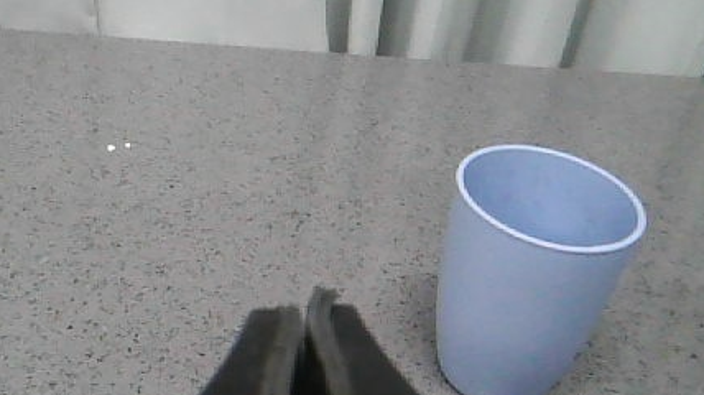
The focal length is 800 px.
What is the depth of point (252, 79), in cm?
64.0
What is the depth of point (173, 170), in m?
0.518
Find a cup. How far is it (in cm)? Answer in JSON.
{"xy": [517, 311], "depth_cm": 33.0}
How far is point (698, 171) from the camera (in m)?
0.593
